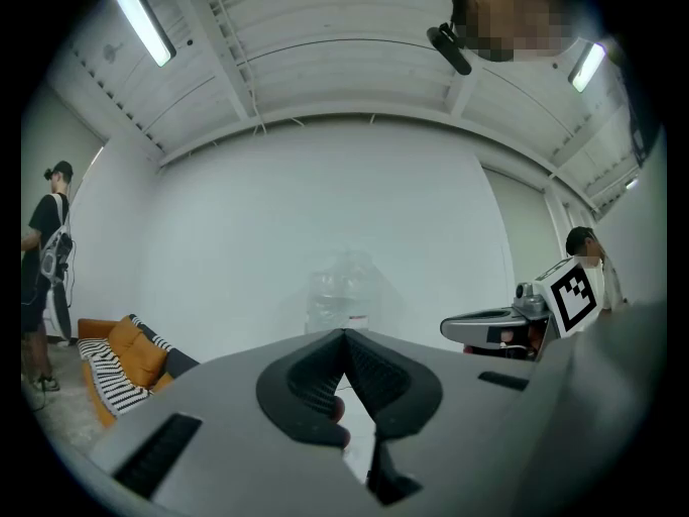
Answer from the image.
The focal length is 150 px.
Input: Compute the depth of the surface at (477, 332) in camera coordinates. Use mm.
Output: around 131 mm
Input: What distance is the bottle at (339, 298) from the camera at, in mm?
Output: around 492 mm
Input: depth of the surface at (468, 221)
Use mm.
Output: around 814 mm
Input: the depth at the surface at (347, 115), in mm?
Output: around 1170 mm
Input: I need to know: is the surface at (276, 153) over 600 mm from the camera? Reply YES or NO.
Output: YES
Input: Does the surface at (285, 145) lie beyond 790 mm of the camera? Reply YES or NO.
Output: YES
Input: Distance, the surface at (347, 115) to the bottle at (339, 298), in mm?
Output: around 1660 mm
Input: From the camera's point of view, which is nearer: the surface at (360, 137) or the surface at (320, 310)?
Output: the surface at (320, 310)
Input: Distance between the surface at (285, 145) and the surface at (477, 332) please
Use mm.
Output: around 1580 mm
